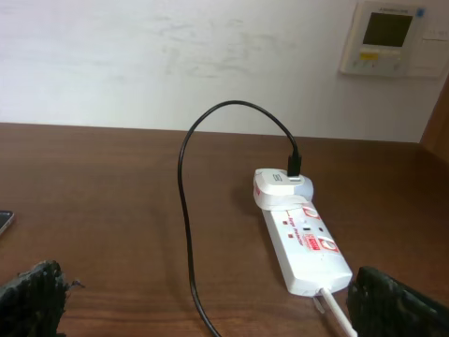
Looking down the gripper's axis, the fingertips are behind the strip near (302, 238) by 20 centimetres.
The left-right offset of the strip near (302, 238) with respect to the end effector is 10 centimetres right.
